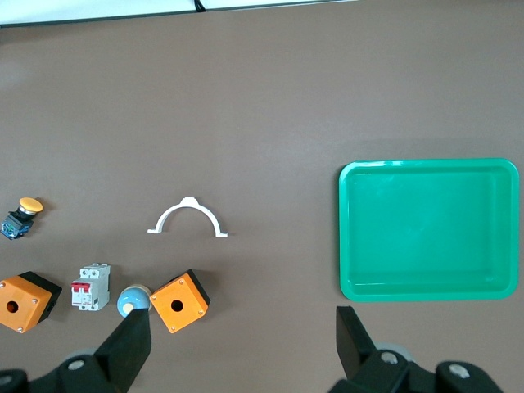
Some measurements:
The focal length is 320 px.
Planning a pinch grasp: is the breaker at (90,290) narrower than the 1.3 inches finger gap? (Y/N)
N
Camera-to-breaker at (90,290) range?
21.8 inches
